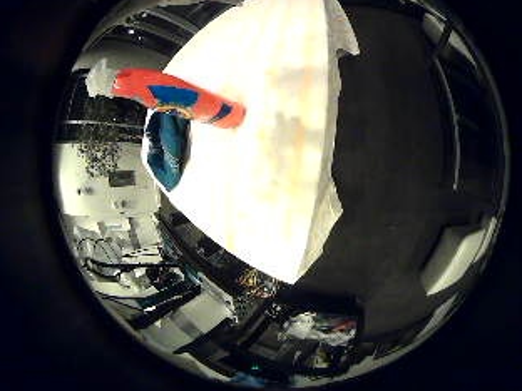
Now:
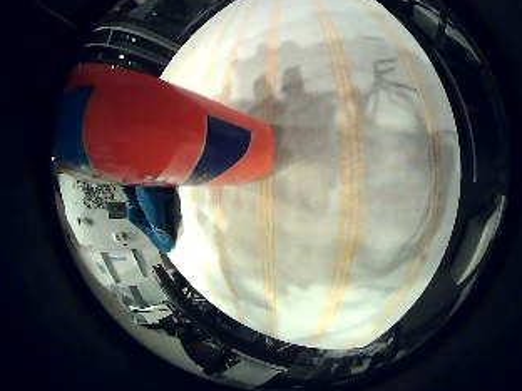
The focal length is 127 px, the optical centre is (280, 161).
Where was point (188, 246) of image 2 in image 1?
[191, 173]
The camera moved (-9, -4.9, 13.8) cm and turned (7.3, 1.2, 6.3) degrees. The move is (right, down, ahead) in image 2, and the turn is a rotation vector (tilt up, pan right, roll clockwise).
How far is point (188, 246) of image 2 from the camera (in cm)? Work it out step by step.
In image 1: (191, 173)
Lens distortion: too large to triangulate
Depth by eye ~ 16.6 cm
